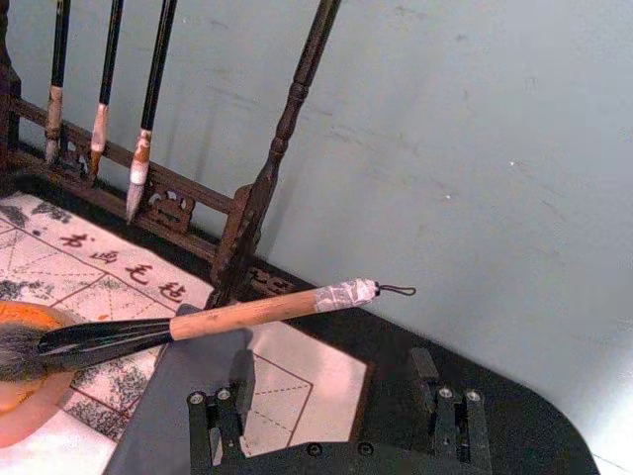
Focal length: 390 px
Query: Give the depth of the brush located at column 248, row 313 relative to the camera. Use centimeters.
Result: Approx. 21.1 cm.
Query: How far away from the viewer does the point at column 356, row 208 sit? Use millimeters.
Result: Approx. 416 mm.
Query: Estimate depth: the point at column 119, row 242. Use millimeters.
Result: Approx. 385 mm.
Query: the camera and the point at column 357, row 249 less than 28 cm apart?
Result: No.
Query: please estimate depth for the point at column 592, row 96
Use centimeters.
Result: Approx. 32.3 cm.
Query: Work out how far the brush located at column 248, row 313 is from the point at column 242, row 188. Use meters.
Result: Approx. 0.120 m.
